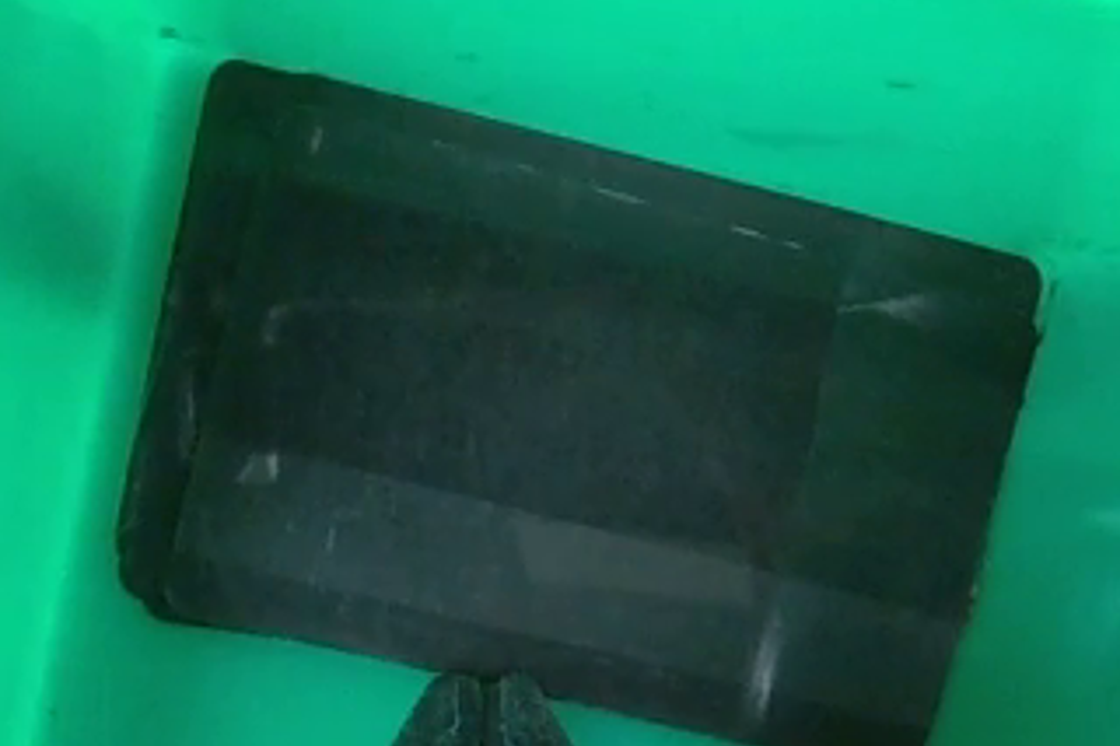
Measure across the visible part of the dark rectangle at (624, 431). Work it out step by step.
Physical size ~ 9.3 cm
Edges: (160, 330), (987, 510)
Size in pixels = sqrt((987 - 160)**2 + (510 - 330)**2) = 846 px
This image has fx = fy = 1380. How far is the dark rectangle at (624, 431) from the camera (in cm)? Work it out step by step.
Distance = focal length * physical size / size in pixels = 1380 * 9.3 / 846 = 15.2 cm
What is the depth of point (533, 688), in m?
0.139
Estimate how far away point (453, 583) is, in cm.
15.0
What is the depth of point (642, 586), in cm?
15.2
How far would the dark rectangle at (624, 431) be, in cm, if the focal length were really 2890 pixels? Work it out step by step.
Distance = focal length * physical size / size in pixels = 2890 * 9.3 / 846 = 31.8 cm
